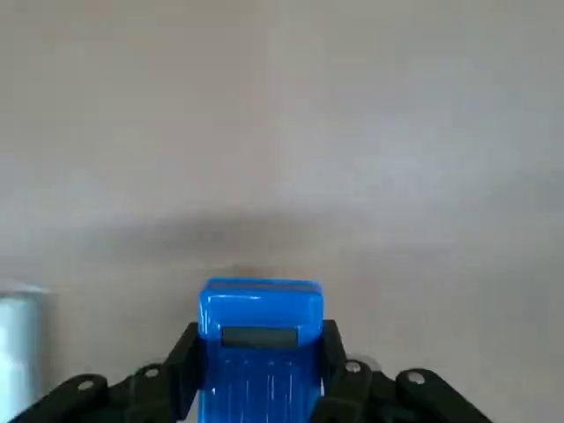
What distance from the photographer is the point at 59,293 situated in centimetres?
26.7

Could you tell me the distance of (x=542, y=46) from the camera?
241mm

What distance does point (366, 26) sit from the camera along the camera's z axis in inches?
9.75

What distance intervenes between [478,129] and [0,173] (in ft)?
1.20

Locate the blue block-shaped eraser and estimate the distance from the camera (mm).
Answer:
[261, 317], 134 mm

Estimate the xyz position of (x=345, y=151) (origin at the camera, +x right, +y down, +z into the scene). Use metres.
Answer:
(0.046, -0.046, 0.251)

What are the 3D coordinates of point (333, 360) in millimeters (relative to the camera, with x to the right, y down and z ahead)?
(17, 49, 113)

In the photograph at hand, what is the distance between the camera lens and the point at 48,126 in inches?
10.40

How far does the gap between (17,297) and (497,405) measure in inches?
14.57

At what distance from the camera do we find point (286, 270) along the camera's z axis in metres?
0.26

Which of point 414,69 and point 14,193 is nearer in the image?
point 414,69

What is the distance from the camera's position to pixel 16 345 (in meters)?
0.26

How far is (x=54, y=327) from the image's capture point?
0.27 meters

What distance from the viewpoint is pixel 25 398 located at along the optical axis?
0.26 m

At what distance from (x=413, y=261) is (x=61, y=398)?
222mm

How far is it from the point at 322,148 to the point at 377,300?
0.12 metres
